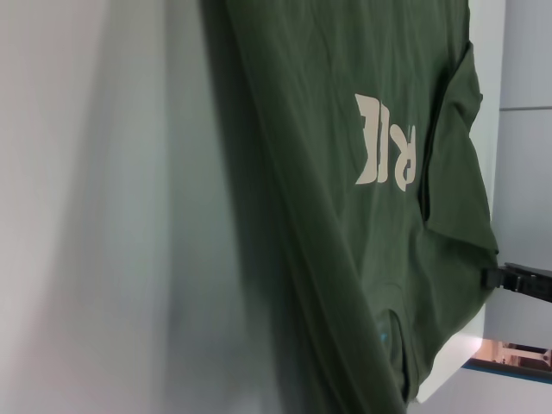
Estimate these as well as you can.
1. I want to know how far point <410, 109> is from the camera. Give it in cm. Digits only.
40.2
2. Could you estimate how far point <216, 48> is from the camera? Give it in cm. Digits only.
19.5
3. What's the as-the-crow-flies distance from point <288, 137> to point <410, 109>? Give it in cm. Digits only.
21.8
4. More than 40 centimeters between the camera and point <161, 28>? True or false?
false
